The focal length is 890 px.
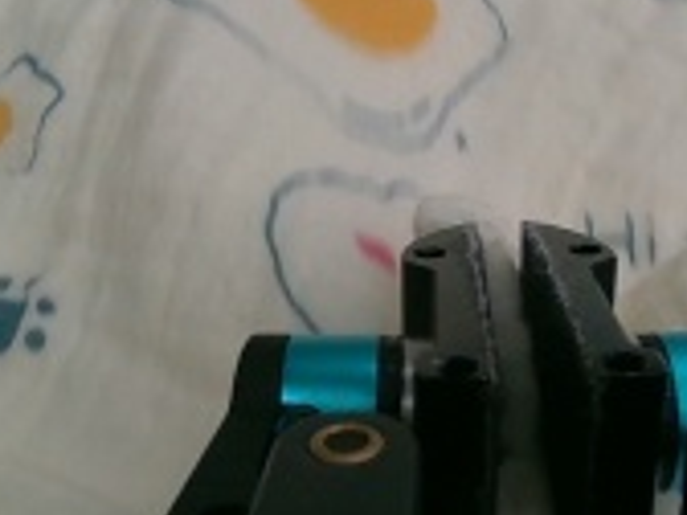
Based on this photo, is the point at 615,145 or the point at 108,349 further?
the point at 615,145

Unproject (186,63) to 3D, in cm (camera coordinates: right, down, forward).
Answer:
(-3.1, -3.9, 18.1)

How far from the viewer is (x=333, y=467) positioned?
6.8cm

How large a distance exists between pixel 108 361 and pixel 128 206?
3.1cm

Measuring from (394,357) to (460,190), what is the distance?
0.276 ft

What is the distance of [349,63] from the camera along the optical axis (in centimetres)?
18.3

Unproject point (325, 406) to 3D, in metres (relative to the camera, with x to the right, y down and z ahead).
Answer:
(-0.002, 0.014, 0.085)

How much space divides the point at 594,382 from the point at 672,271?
8.6 centimetres

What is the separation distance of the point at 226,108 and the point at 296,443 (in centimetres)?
11.4

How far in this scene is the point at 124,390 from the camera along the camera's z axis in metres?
0.145

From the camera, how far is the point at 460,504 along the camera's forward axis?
0.080 metres

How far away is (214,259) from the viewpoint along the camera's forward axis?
0.514 ft

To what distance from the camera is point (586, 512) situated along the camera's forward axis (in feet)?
0.262

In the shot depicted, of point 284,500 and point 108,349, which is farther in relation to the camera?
point 108,349

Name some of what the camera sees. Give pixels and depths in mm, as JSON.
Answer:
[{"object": "cloth", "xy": [157, 87], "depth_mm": 178}]

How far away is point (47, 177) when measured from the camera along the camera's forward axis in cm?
16.6

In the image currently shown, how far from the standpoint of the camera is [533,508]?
0.306 feet

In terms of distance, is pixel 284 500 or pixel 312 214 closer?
pixel 284 500
